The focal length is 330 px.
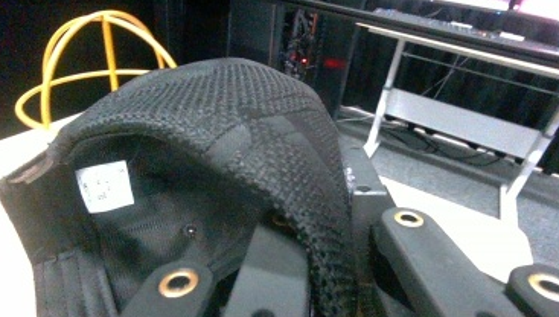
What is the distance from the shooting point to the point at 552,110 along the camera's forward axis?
63.17 inches

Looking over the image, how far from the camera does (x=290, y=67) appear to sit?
2.100 metres

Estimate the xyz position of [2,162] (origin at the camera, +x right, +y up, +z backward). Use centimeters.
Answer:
(-41.0, -0.5, -50.7)

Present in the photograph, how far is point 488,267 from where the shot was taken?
0.443m

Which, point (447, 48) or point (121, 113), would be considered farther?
point (447, 48)

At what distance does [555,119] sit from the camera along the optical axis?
138.7 centimetres

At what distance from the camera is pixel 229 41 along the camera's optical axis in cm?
166.0

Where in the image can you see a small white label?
[105, 185]

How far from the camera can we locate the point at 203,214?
0.468 feet

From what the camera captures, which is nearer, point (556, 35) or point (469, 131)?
point (556, 35)

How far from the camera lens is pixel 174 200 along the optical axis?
143 millimetres

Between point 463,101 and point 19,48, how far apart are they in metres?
2.026

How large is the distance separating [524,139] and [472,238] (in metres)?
1.380

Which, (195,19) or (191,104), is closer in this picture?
(191,104)

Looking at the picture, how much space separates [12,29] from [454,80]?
195.5cm

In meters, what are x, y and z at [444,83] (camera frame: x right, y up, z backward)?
(0.932, 0.427, -1.817)

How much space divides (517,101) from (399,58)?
2.354ft

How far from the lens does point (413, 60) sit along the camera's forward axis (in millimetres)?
1850
